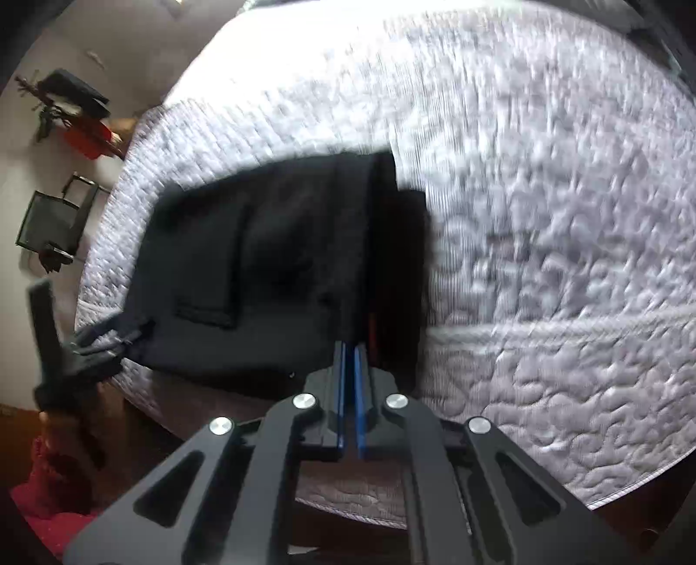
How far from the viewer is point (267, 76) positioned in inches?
14.60

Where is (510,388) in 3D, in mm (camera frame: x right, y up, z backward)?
(108, -67, -147)

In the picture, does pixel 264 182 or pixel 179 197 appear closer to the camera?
pixel 264 182

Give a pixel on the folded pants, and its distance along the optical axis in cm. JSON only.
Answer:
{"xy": [270, 261], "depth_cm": 17.5}

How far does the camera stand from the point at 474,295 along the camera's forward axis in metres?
0.171

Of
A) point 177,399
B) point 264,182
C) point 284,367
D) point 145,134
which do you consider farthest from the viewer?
point 145,134

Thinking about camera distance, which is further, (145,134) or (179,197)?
(145,134)

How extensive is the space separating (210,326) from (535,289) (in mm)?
244

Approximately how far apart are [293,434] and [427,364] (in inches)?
4.96

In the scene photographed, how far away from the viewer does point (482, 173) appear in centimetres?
18.1

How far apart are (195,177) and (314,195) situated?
28.5cm

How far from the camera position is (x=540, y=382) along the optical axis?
140mm

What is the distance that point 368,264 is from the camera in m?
0.146

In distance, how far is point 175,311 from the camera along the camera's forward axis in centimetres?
20.7

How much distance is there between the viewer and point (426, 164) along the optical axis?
20.1 centimetres

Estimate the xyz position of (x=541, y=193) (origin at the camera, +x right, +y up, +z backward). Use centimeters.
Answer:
(14.9, 7.4, -16.1)

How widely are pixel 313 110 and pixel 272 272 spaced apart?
0.230 m

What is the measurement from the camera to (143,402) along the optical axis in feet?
0.842

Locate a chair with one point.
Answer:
(57,222)
